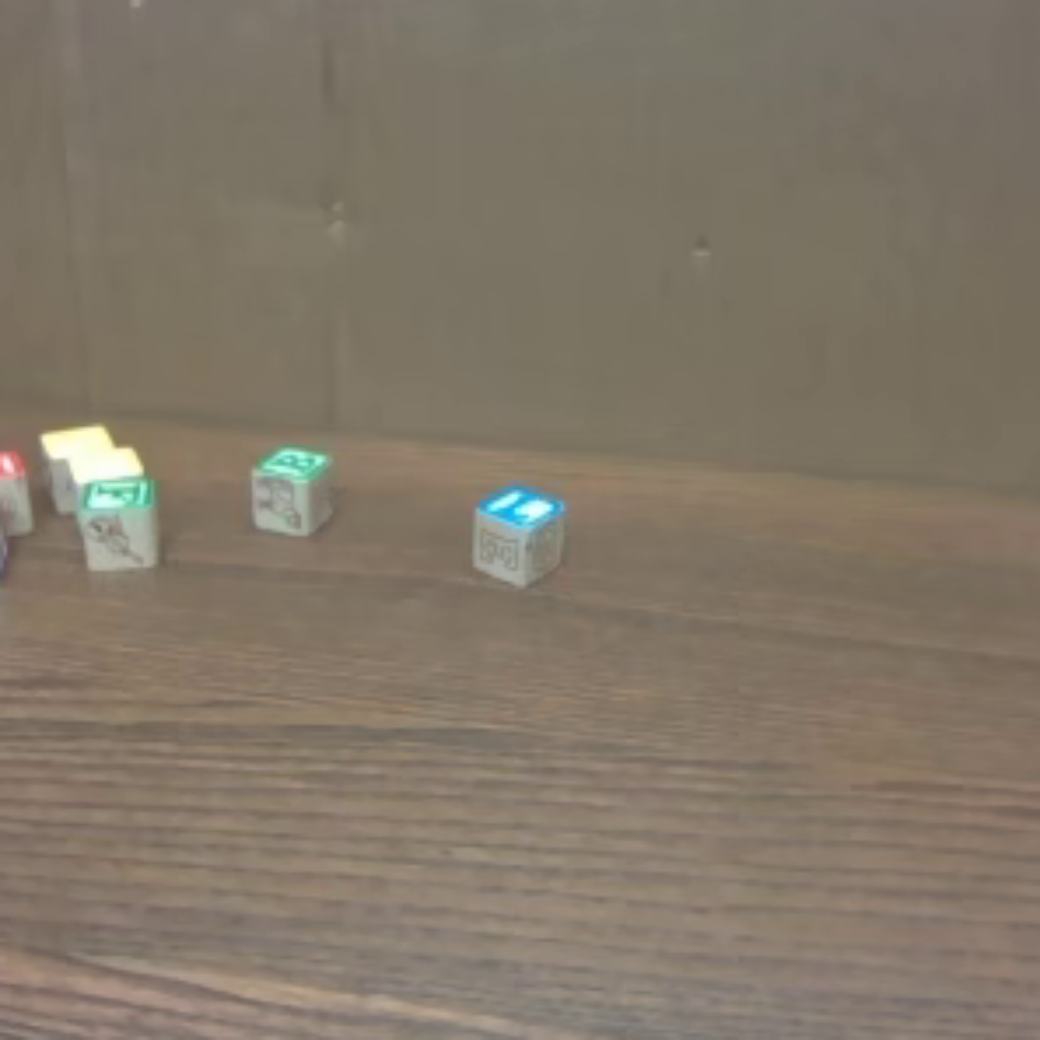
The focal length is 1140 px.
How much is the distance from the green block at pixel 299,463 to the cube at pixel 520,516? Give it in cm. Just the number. 11.1
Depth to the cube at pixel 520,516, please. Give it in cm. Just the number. 49.3
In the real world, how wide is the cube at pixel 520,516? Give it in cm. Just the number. 3.8
